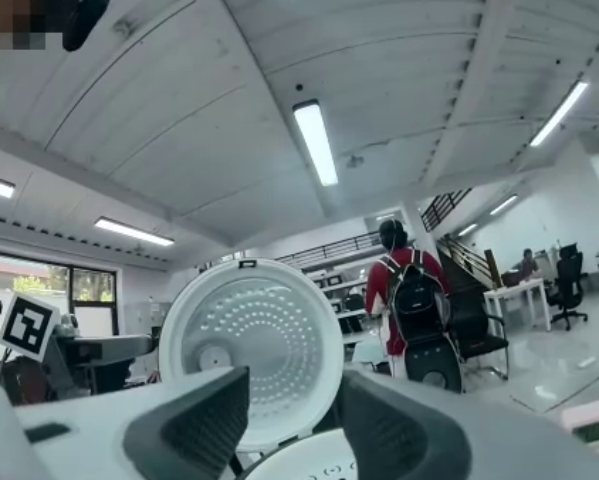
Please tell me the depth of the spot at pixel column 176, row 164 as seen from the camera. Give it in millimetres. around 2051 mm
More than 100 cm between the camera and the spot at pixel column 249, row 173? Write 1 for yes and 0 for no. 1
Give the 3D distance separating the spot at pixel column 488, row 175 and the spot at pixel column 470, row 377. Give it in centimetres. around 340.5 cm
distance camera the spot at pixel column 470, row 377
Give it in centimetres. around 170.3 cm
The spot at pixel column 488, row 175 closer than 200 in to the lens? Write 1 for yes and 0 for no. 1
